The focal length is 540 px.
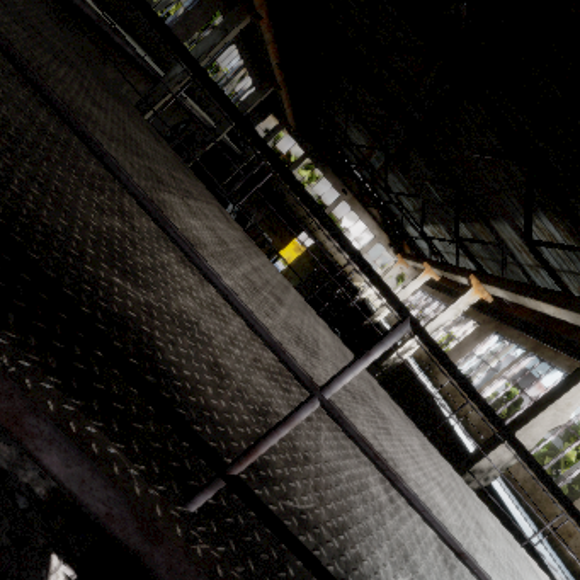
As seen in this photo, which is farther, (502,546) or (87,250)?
(502,546)

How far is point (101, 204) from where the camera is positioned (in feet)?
7.91

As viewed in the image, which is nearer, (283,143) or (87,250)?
(87,250)

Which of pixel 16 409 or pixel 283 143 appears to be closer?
pixel 16 409

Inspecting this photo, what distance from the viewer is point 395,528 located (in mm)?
2468

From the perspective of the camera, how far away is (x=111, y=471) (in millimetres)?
1192

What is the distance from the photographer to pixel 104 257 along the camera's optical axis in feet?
6.49

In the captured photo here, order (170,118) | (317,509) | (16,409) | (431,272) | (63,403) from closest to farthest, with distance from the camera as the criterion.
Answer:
(63,403)
(16,409)
(317,509)
(431,272)
(170,118)

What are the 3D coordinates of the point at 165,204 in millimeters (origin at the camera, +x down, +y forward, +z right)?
(-530, 3562, -782)

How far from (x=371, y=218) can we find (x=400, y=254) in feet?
11.9

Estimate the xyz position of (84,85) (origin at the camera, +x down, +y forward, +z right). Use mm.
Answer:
(-1517, 4299, -1533)

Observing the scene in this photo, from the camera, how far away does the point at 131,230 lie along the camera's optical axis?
251cm

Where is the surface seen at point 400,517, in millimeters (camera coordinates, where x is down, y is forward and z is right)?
(1165, 2675, 564)

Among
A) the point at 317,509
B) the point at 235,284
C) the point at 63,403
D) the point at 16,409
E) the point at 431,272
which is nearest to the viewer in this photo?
the point at 63,403

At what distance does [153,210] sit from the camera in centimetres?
114

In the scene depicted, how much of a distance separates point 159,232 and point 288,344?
44.7 inches

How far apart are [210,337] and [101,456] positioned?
1117 mm

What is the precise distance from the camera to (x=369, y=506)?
7.85ft

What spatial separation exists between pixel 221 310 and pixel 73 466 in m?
1.51

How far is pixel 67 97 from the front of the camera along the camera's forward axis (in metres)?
3.46

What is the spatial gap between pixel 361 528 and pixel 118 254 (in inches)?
55.9

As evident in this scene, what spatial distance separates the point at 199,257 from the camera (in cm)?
117

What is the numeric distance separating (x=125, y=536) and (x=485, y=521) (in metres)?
4.92
